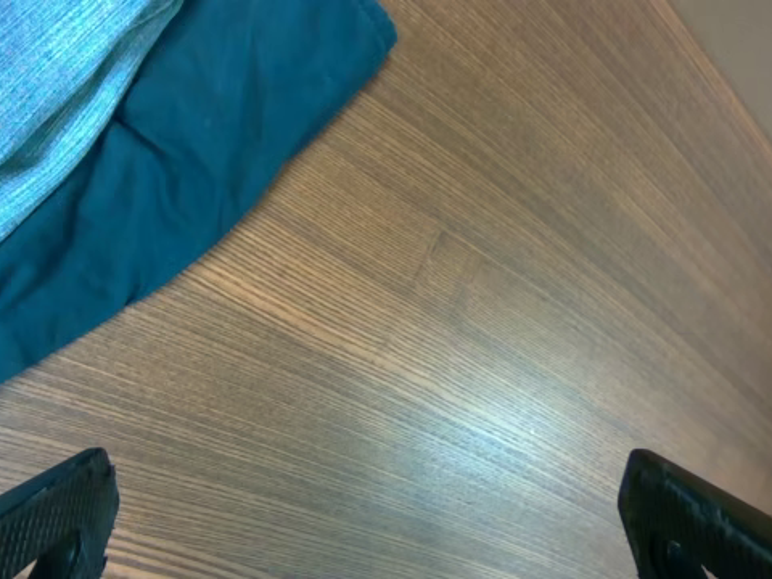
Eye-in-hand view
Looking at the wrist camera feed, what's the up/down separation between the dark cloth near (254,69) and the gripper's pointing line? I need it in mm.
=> up: 58
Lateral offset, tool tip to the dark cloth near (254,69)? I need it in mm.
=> left: 55
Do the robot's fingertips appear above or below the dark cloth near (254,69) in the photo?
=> below
